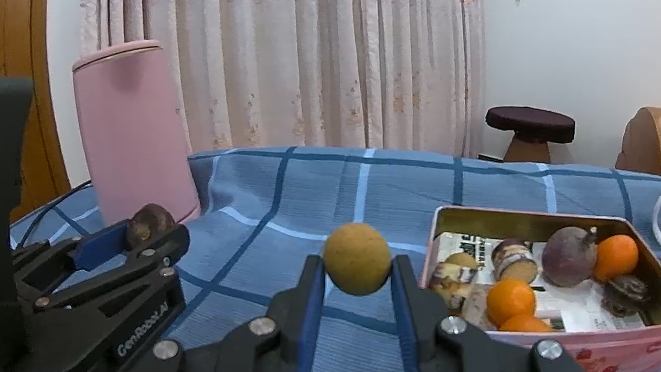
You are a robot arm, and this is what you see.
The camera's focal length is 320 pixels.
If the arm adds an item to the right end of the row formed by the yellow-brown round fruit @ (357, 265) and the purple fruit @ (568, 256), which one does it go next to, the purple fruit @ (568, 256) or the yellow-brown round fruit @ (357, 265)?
the purple fruit
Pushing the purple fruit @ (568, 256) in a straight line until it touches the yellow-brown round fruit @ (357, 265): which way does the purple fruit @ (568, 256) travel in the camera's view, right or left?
left
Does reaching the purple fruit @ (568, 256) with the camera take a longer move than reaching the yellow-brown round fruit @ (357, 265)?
yes
